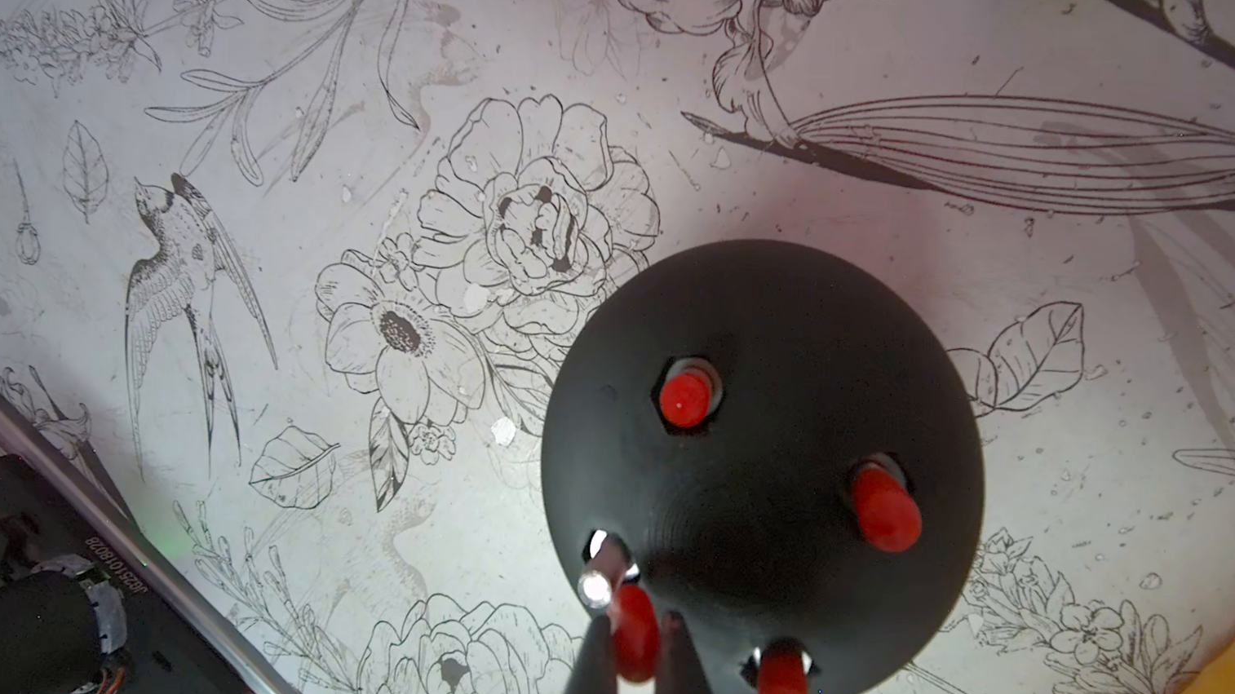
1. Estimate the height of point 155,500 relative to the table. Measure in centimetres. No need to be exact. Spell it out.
zero centimetres
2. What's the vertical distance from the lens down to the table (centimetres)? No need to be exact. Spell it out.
twenty-two centimetres
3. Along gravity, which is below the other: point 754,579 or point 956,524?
point 956,524
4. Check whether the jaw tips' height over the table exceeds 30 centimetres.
no
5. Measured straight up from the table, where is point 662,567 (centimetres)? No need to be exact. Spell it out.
twelve centimetres
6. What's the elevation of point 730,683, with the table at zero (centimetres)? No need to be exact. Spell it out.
eleven centimetres
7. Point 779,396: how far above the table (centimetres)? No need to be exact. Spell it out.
eleven centimetres
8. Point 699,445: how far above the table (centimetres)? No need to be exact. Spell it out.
twelve centimetres
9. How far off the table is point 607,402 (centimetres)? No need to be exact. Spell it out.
eleven centimetres
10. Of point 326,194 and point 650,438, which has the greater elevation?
point 650,438
